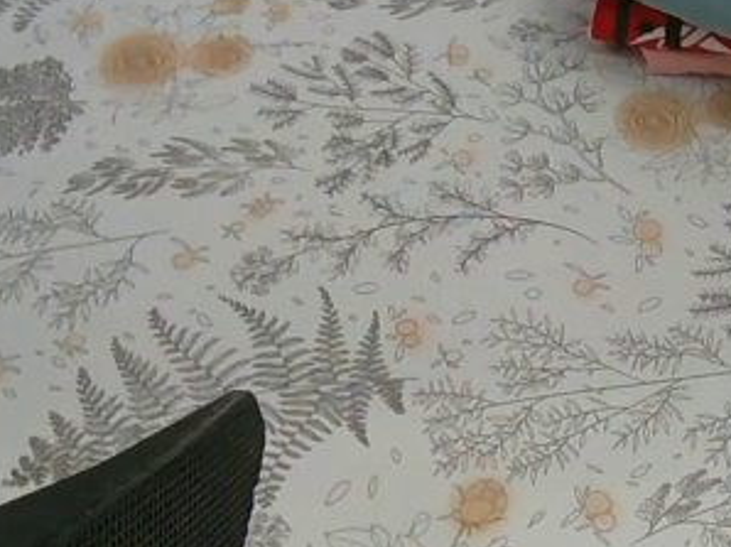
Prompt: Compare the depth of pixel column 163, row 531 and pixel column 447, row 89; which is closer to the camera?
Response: Pixel column 163, row 531

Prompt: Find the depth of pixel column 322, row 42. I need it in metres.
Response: Around 0.507 m

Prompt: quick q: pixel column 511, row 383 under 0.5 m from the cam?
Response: Yes

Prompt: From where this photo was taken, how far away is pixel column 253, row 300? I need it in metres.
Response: Around 0.429 m

